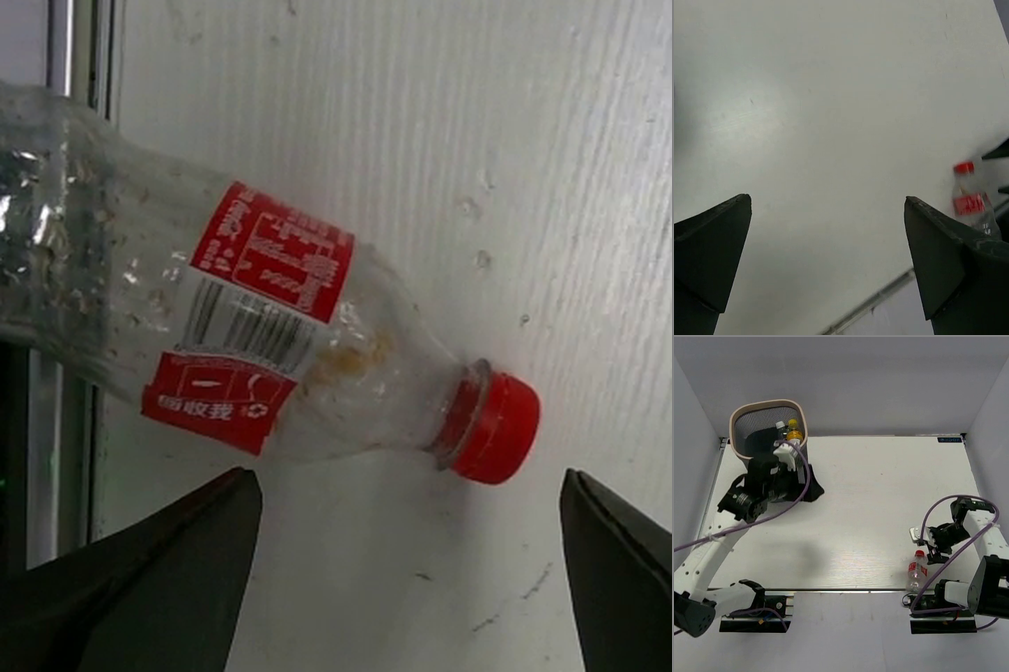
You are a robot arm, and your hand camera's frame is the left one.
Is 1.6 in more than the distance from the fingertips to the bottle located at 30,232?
no

